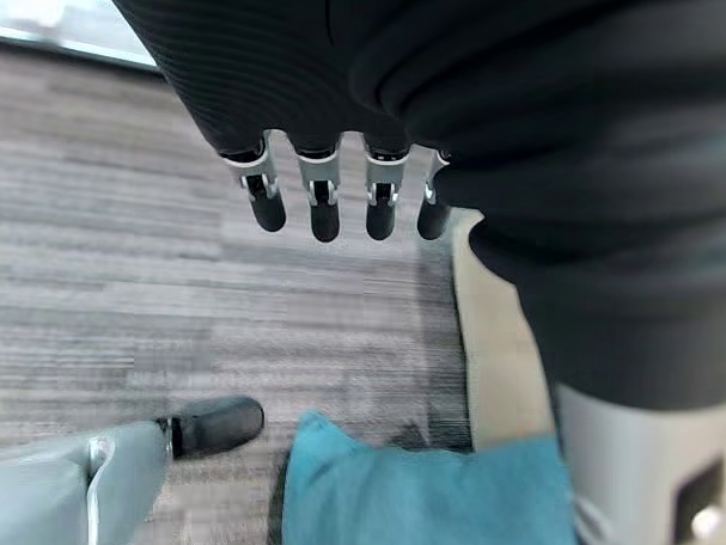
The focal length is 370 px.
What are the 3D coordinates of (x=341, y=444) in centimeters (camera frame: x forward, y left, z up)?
(50.1, 3.0, -23.6)

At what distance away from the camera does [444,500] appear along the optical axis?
307 millimetres

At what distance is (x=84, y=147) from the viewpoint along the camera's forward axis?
0.64m

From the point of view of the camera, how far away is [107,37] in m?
0.70

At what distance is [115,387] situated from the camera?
51.1 centimetres

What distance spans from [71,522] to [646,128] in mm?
275

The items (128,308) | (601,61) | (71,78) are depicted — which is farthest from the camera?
(71,78)

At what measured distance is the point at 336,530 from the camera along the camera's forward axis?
0.35m

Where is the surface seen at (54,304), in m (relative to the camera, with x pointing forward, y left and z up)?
(0.532, 0.430, -0.045)

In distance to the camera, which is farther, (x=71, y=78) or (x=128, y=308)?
(x=71, y=78)

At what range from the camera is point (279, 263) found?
638 millimetres

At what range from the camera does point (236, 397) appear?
0.54 metres

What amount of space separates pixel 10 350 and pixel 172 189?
0.32 metres

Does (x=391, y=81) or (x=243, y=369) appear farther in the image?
(x=243, y=369)

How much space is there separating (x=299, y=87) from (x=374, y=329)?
1.868 ft

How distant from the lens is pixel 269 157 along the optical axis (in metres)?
0.14

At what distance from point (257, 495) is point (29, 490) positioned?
0.39m
